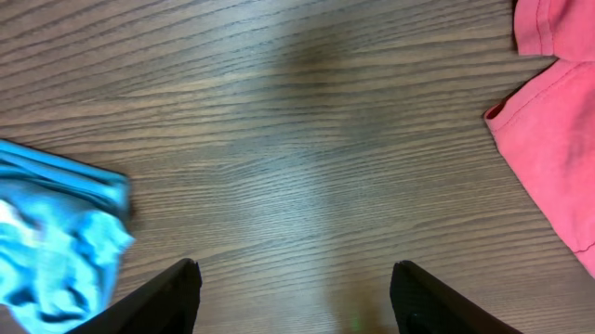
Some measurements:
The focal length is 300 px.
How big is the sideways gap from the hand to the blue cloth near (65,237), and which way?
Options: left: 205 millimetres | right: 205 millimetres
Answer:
left: 205 millimetres
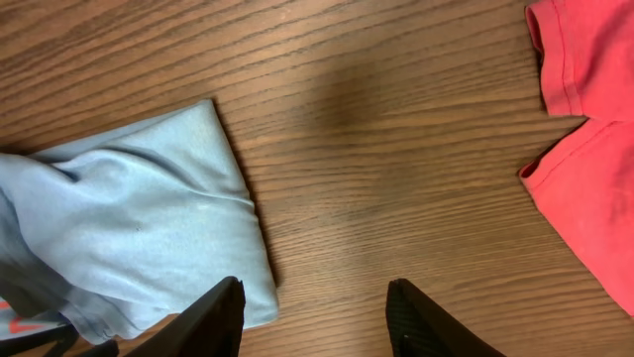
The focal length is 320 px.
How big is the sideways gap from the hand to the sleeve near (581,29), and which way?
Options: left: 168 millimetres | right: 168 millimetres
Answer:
right: 168 millimetres
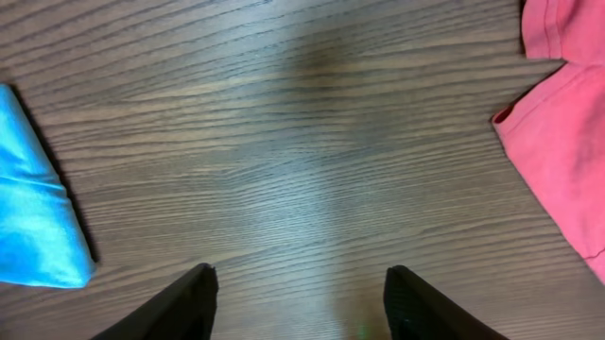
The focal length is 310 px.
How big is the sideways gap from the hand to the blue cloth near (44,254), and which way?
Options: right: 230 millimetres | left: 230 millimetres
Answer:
left: 230 millimetres
